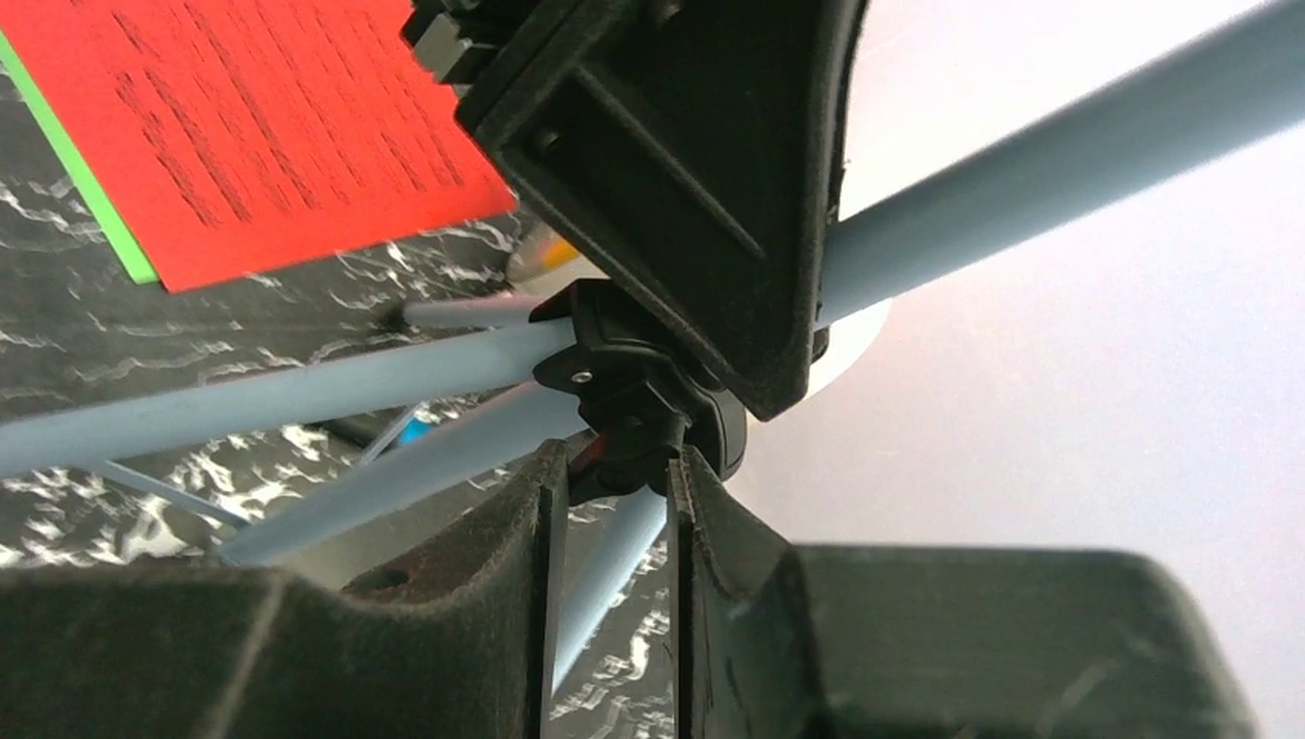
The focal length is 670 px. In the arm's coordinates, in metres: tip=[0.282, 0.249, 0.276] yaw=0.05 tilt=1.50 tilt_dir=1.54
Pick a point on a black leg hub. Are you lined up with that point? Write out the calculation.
Black leg hub: at (639, 385)
Going straight down, the gripper lands at: (618, 455)
Gap right in the picture ≈ -0.008 m, ignoring height (the point only appears right of the landing spot because of the viewpoint)
Gap up in the picture ≈ 0.009 m
Picture right, in the arm's axes = (cos(yaw), sin(yaw)) = (cos(0.05), sin(0.05)) = (0.999, 0.050)
Picture up, in the arm's axes = (-sin(yaw), cos(yaw)) = (-0.050, 0.999)
Move = gap right * picture right + gap up * picture up = -0.008 * (0.999, 0.050) + 0.009 * (-0.050, 0.999) = (-0.008, 0.009) m
Goal = tip + move = (0.282, 0.249) + (-0.008, 0.009) = (0.274, 0.258) m
Distance to move = sqrt((-0.008)^2 + 0.009^2) = 0.012 m
Lined up (within 0.02 m)? 0.012 < 0.02, so yes
